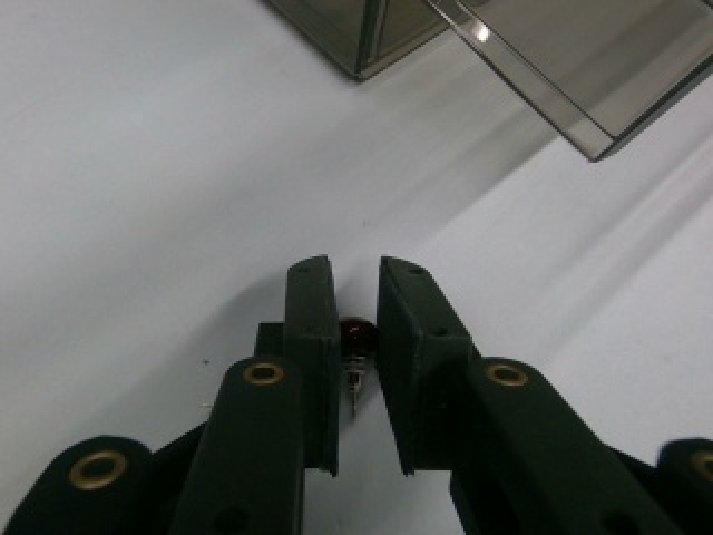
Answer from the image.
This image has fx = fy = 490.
From where the picture was taken, the point at column 292, row 56 is about 14 centimeters away.
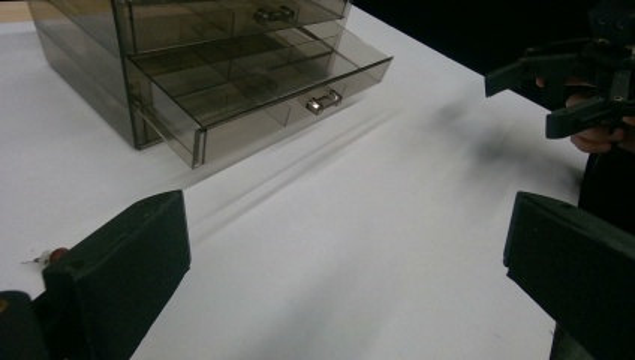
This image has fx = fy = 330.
From where the picture was taken, the point at column 113, row 68 is about 20 centimeters away.
